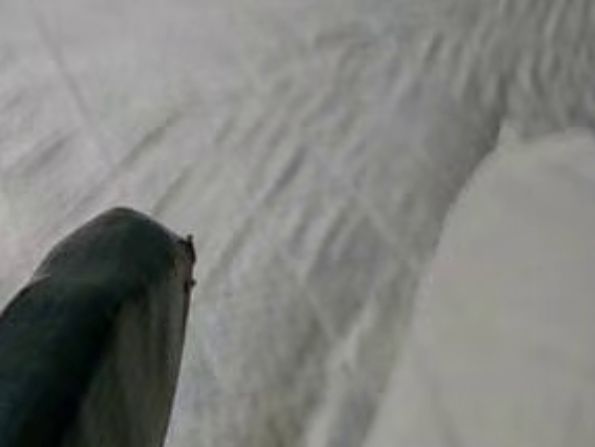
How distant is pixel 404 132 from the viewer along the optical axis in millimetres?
839

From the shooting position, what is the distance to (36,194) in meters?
0.748

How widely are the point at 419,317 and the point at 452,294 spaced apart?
25 millimetres

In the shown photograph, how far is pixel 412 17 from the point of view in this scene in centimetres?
103.9

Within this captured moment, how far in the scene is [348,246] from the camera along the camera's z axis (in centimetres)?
70.5

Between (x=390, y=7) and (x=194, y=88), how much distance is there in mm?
305

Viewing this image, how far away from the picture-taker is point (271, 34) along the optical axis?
3.269 feet

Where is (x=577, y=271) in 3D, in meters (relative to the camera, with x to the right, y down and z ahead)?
(0.156, 0.027, 0.462)

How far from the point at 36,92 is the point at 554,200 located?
559 millimetres

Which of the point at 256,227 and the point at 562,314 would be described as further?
the point at 256,227

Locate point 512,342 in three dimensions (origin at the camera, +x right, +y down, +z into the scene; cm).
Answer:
(10.9, 6.0, 42.0)

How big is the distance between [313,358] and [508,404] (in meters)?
0.248

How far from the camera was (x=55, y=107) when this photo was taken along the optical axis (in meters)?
0.862

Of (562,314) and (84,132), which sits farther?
(84,132)

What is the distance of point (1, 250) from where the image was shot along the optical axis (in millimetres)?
692

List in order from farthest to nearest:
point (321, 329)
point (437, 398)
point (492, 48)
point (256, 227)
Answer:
point (492, 48), point (256, 227), point (321, 329), point (437, 398)

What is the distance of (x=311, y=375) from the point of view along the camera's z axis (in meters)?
0.597

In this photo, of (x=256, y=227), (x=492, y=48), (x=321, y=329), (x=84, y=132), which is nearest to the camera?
(x=321, y=329)

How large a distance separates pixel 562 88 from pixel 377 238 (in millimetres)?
339

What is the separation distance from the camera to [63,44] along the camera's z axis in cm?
96.5

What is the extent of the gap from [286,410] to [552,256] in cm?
20.8

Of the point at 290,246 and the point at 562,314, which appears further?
the point at 290,246

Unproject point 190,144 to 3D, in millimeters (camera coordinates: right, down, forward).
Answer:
(-100, -74, 813)
